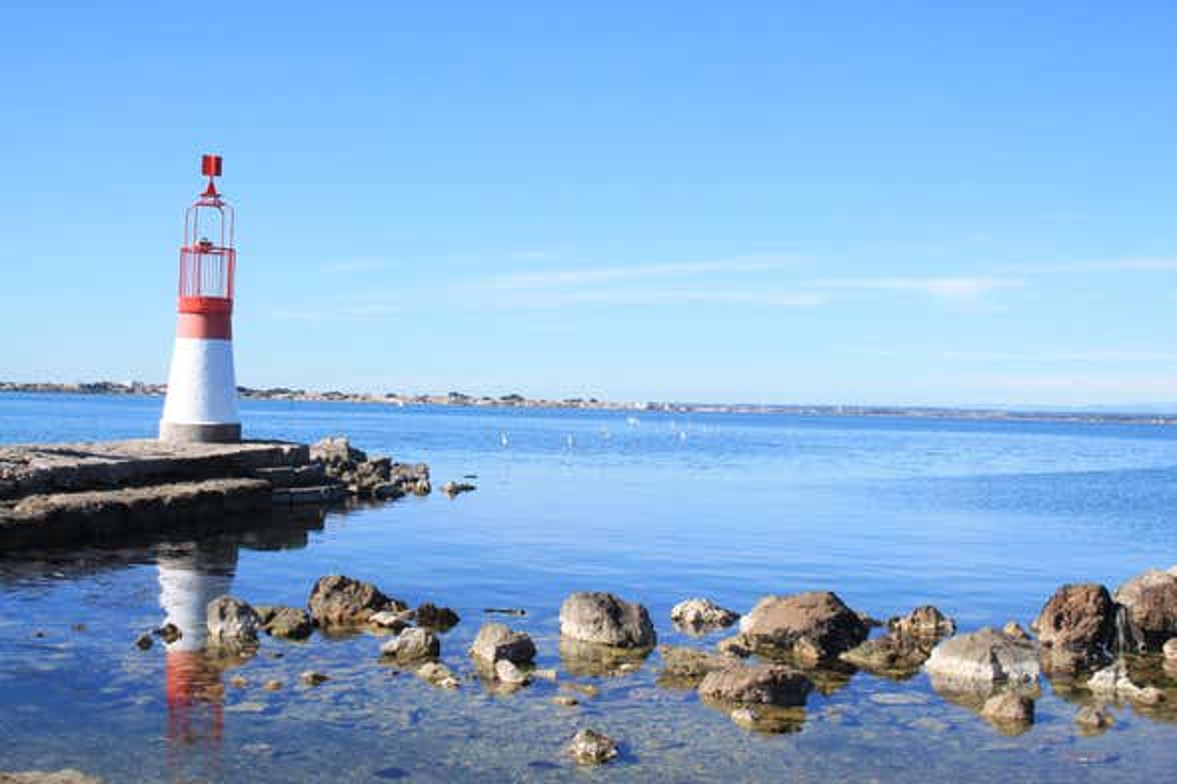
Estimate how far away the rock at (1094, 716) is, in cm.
1244.9
